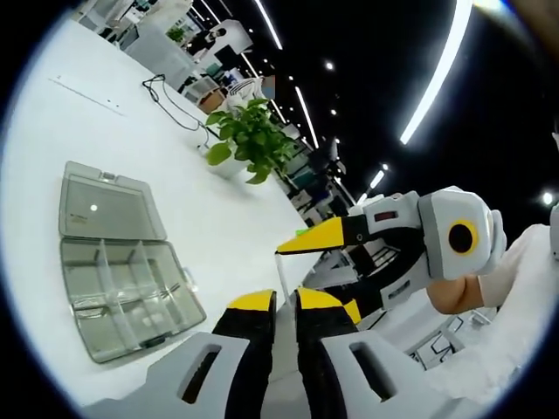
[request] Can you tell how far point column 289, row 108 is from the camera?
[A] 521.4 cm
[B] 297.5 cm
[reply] [A]
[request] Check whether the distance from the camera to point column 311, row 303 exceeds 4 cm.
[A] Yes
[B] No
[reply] [A]
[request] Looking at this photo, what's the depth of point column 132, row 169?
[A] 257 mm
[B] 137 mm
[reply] [A]
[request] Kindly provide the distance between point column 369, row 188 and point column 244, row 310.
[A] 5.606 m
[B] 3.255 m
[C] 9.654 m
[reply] [A]
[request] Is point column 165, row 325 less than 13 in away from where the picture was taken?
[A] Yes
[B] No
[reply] [A]
